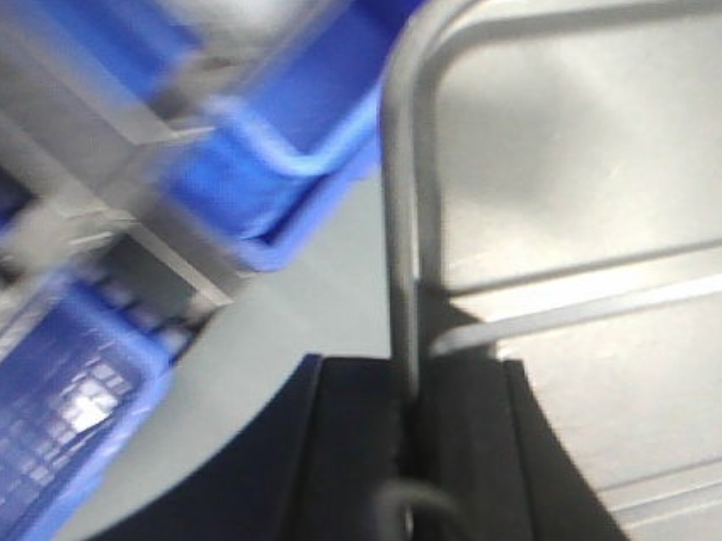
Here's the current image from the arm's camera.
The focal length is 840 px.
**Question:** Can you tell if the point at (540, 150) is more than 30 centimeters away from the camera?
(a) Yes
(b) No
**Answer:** b

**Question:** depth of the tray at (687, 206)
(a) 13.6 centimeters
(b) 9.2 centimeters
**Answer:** a

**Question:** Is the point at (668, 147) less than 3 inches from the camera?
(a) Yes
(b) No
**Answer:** b

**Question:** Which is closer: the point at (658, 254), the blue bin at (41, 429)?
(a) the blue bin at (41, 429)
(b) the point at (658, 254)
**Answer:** b

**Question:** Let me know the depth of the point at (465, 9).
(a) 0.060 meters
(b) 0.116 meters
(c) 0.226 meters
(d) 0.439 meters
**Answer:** b

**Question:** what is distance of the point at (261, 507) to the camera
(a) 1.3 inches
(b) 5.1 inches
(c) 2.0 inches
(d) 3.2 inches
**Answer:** d

